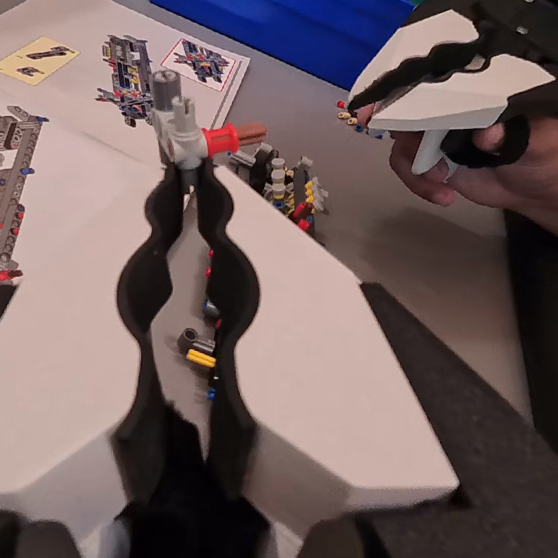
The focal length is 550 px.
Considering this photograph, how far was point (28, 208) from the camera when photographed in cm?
25.2

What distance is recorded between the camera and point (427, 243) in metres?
0.424

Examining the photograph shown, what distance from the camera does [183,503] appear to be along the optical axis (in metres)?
0.203

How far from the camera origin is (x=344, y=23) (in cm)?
54.0

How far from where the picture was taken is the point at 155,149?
13.51 inches

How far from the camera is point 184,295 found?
0.900 ft

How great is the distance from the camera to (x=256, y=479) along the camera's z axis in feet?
0.243

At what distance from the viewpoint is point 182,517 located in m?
0.199
